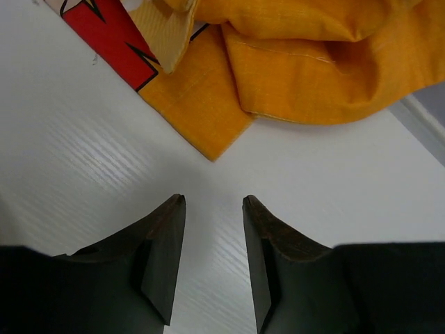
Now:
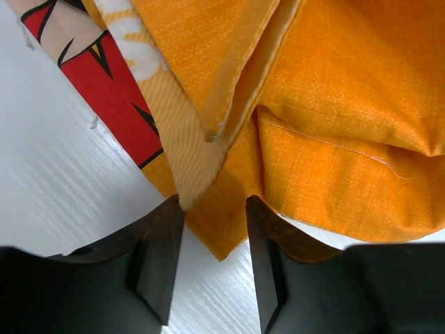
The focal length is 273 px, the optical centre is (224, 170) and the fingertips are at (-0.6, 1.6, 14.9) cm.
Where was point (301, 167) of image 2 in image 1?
[264, 72]
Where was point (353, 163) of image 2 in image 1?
[303, 64]
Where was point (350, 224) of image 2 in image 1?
[309, 112]
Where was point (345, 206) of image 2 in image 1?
[302, 98]
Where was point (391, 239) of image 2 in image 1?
[343, 118]
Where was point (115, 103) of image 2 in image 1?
[111, 42]
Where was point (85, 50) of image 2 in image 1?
[80, 2]
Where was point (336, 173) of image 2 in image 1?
[292, 75]
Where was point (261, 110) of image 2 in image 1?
[227, 32]
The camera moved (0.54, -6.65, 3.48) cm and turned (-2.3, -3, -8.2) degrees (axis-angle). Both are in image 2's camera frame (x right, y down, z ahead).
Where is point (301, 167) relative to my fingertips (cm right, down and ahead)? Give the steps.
Same point in image 1: (264, 72)
Lens distortion: small
Corrected for the turn = (264, 72) rotated by (2.3, 3, 8.2) degrees = (294, 66)
Shift in y = 66 − 167 = -101 px
Pixels from centre = 66 − 170 = -104 px
Depth = (focal length × move down − pixels from centre × move ahead) ÷ shift = (273 × (-6.65) − (-104) × 3.48) ÷ (-101) = (-1815.45 − (-361.92)) ÷ (-101) = -1453.53 ÷ (-101) = 14.4 cm
Right of the camera = (x − centre x) × depth ÷ focal length = (301 − 224) × 14.4 ÷ 273 = 4.1 cm
Down from the camera = (y − centre y) × depth ÷ focal length = (167 − 170) × 14.4 ÷ 273 = -0.2 cm
From the fingertips = (right, down, depth) − fingertips = (4.1, -0.2, 14.4) − (-0.6, 1.6, 14.9) = (4.7, -1.8, -0.5) cm
Between the fingers? maybe
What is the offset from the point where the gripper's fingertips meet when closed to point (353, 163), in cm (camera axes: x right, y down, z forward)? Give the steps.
Same point in image 1: (303, 64)
Lens distortion: small
Corrected for the turn = (303, 64) rotated by (2.3, 3, 8.2) degrees = (336, 63)
Shift in y = 63 − 163 = -100 px
Pixels from centre = 63 − 170 = -107 px
Depth = (focal length × move down − pixels from centre × move ahead) ÷ shift = (273 × (-6.65) − (-107) × 3.48) ÷ (-100) = (-1815.45 − (-372.36)) ÷ (-100) = -1443.09 ÷ (-100) = 14.4 cm
Right of the camera = (x − centre x) × depth ÷ focal length = (353 − 224) × 14.4 ÷ 273 = 6.8 cm
Down from the camera = (y − centre y) × depth ÷ focal length = (163 − 170) × 14.4 ÷ 273 = -0.4 cm
From the fingertips = (right, down, depth) − fingertips = (6.8, -0.4, 14.4) − (-0.6, 1.6, 14.9) = (7.4, -2.0, -0.5) cm
Between the fingers? no
